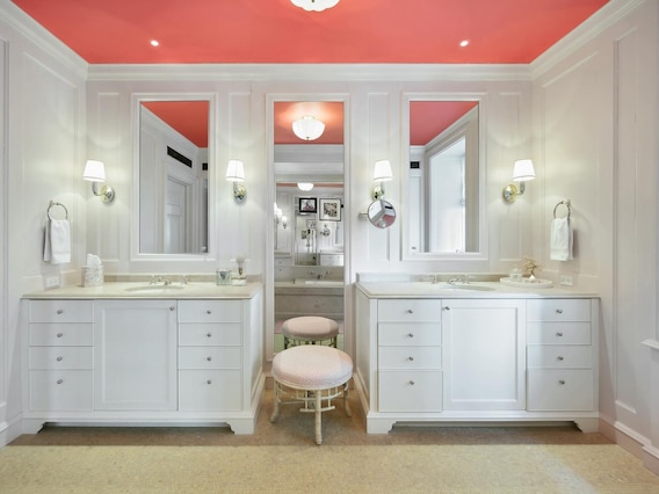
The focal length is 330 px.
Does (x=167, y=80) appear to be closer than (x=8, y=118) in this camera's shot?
No

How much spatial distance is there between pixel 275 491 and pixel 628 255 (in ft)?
7.77

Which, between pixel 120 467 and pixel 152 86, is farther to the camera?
pixel 152 86

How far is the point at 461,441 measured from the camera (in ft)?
6.71

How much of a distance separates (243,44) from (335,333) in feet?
7.57

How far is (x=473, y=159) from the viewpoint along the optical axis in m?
2.77

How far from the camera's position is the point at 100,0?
187cm

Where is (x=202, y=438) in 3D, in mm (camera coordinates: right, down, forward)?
(-790, 1190, 1981)

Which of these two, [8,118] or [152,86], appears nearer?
[8,118]

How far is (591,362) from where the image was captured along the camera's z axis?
2165 millimetres

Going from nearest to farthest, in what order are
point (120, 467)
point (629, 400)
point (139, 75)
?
1. point (120, 467)
2. point (629, 400)
3. point (139, 75)

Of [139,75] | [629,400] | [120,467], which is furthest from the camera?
[139,75]

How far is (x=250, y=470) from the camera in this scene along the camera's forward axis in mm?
1728

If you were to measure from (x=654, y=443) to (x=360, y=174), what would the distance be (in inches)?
93.5

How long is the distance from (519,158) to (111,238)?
134 inches

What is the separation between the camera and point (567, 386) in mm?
2161

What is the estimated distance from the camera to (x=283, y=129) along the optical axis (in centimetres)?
286

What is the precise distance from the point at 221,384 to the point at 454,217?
217 cm

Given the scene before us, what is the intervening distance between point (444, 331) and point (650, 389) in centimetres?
107

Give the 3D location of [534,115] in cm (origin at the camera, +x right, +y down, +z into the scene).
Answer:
(165, -106, 273)

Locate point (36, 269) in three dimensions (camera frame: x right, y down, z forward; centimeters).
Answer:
(-199, 15, 211)

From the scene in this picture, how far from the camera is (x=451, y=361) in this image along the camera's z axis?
2103 mm

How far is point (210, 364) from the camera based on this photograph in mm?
2014
